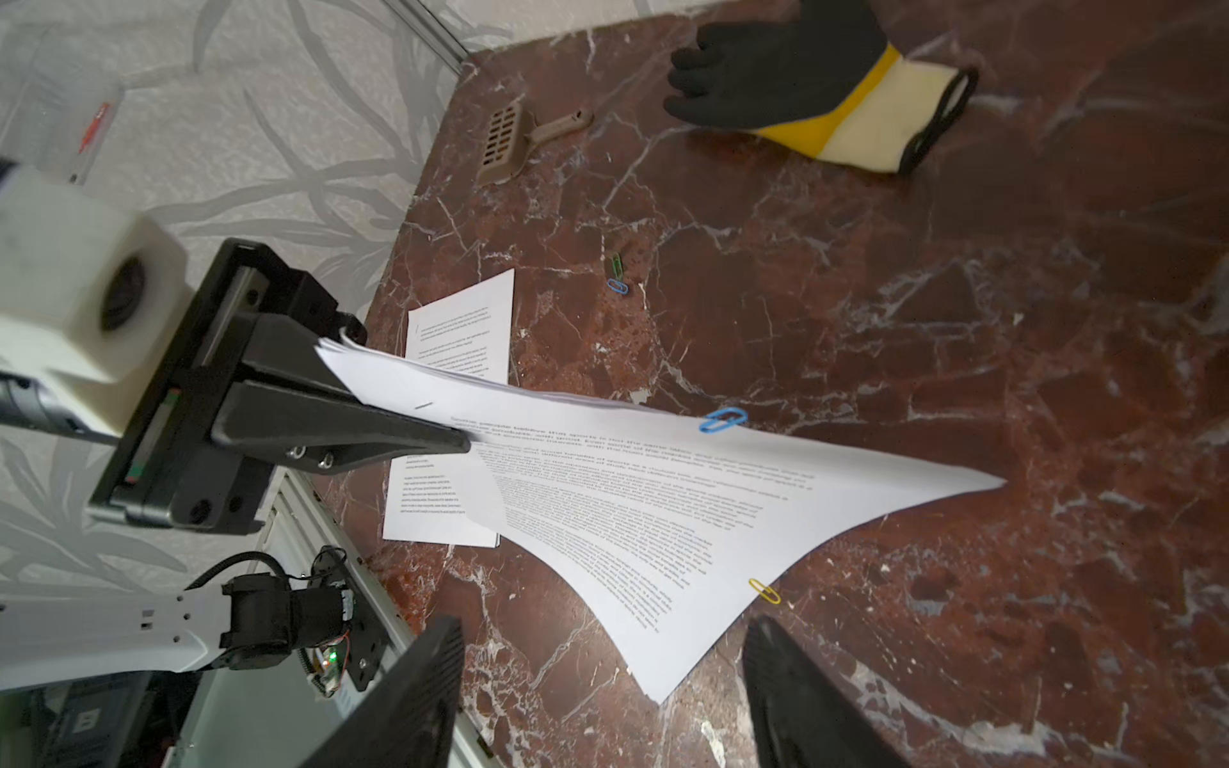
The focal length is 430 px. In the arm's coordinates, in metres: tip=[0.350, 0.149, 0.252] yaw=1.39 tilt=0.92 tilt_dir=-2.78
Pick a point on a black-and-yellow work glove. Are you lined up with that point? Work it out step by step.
Black-and-yellow work glove: at (813, 84)
Going straight down, the gripper lands at: (807, 563)
Offset right in the picture ≈ 0.048 m
Offset up in the picture ≈ 0.321 m
Picture right, in the arm's axes = (cos(yaw), sin(yaw)) = (cos(1.39), sin(1.39)) = (0.180, 0.984)
Picture up, in the arm's axes = (-sin(yaw), cos(yaw)) = (-0.984, 0.180)
Move = offset right · picture right + offset up · picture up = 0.048 · (0.180, 0.984) + 0.321 · (-0.984, 0.180) = (-0.307, 0.105) m
New position = tip + move = (0.350, 0.149) + (-0.307, 0.105) = (0.043, 0.254) m
Distance to move = √((-0.307)² + 0.105²) = 0.324 m
Lined up (within 0.02 m)? 0.324 ≥ 0.02, so no
